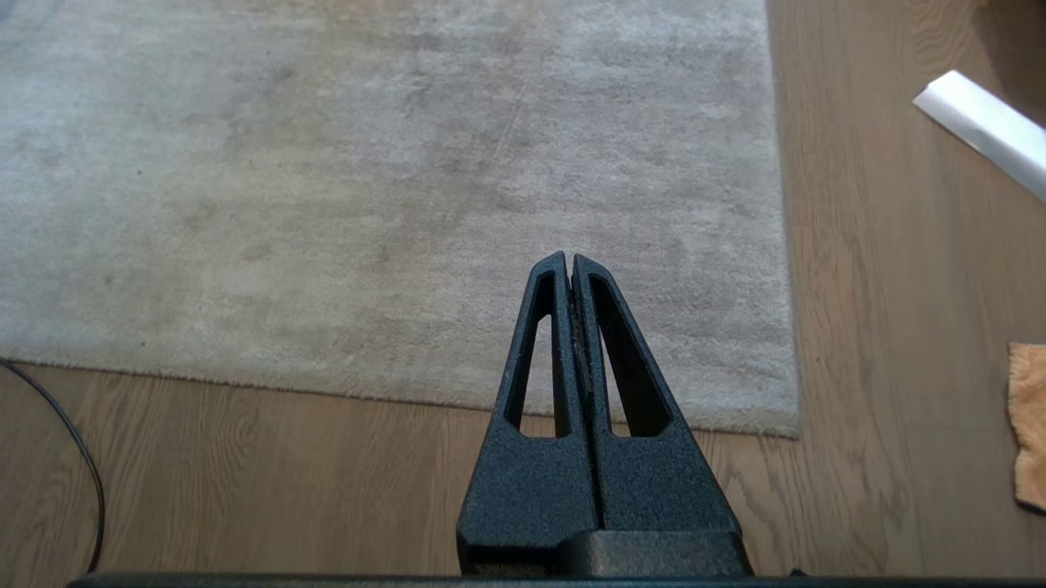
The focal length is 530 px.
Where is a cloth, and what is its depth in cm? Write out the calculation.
Pixel: (1029, 424)
Opposite edges: (1026, 344), (1026, 506)
Size in the image = 506 - 344 = 162 px
Actual size ~ 22.5 cm
Distance from the camera = focal length * actual size / size in the image = 530 * 22.5 / 162 = 73.6 cm
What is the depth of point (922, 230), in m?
0.823
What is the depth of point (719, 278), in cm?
79.2
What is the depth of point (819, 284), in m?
0.792
